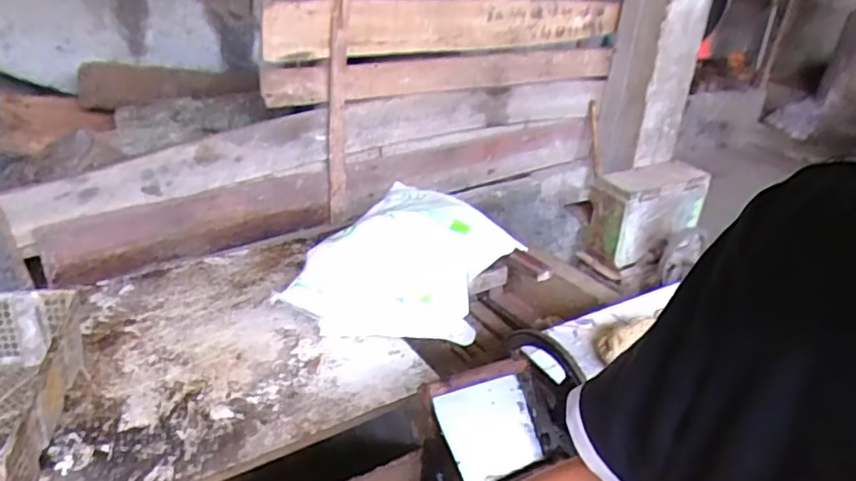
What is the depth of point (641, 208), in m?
1.617
